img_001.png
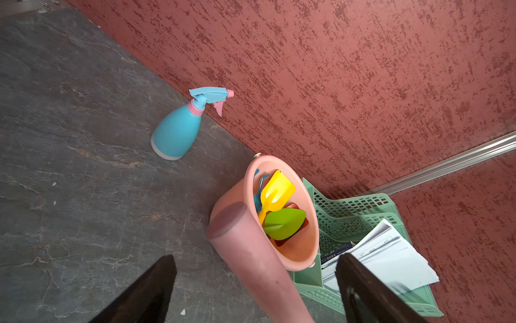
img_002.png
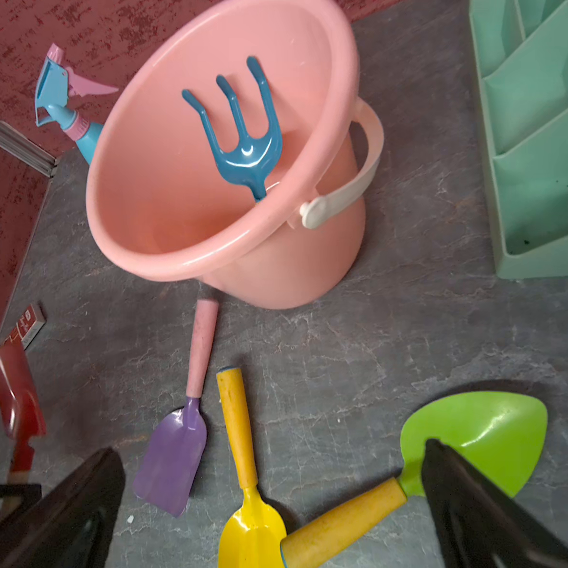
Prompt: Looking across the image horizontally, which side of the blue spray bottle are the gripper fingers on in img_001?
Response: right

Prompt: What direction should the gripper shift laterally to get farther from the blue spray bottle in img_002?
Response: right

